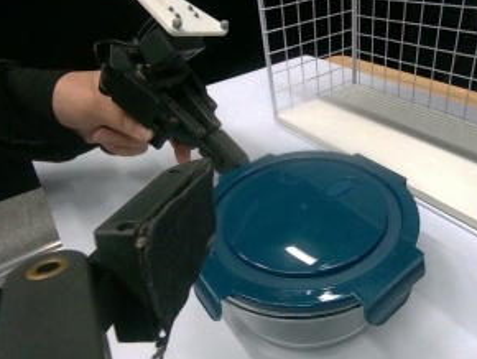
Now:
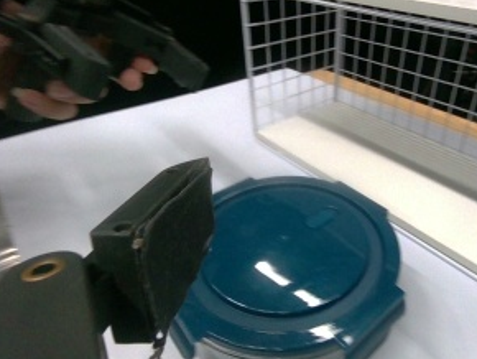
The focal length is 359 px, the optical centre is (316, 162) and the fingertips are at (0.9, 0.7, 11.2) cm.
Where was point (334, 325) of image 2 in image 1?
[354, 283]
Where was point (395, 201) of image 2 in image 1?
[415, 174]
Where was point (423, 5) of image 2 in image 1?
out of view
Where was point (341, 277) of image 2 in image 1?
[360, 240]
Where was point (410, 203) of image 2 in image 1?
[430, 175]
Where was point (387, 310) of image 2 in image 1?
[406, 269]
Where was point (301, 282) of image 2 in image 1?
[320, 245]
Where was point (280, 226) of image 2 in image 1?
[299, 196]
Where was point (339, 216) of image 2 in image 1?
[358, 185]
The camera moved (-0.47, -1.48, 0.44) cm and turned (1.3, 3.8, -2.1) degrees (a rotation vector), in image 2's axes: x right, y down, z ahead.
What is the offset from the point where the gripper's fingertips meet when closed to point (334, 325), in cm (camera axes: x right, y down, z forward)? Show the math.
Same point in image 1: (354, 283)
Lens distortion: small
Without the rotation = (354, 283) rotated by (-1.3, -3.8, 2.1) degrees = (326, 292)
Parallax in y = 292 - 325 = -33 px
Pixels from centre = 292 - 162 = 130 px
Depth = (focal length * move down - pixels from centre * move ahead) / parallax = (359 * (-1.48) - 130 * 0.44) / (-33) = (-531.32 - 57.2) / (-33) = -588.52 / (-33) = 17.8 cm
Right of the camera = (x - centre x) * depth / focal length = (334 - 316) * 17.8 / 359 = 0.9 cm
Down from the camera = (y - centre y) * depth / focal length = (325 - 162) * 17.8 / 359 = 8.1 cm
From the fingertips = (right, down, depth) - fingertips = (0.9, 8.1, 17.8) - (0.9, 0.7, 11.2) = (0.0, 7.4, 6.6) cm
Between the fingers? no
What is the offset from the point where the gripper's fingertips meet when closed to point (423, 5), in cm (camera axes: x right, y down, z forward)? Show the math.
Same point in image 1: out of view, so can't triangulate
Estimated depth ≈ 24.3 cm
Right of the camera = (x - centre x) * depth / focal length = (423 - 316) * 24.3 / 359 = 7.2 cm
Down from the camera = (y - centre y) * depth / focal length = (5 - 162) * 24.3 / 359 = -10.6 cm
From the fingertips = (right, down, depth) - fingertips = (7.2, -10.6, 24.3) - (0.9, 0.7, 11.2) = (6.3, -11.3, 13.1) cm
Between the fingers? no
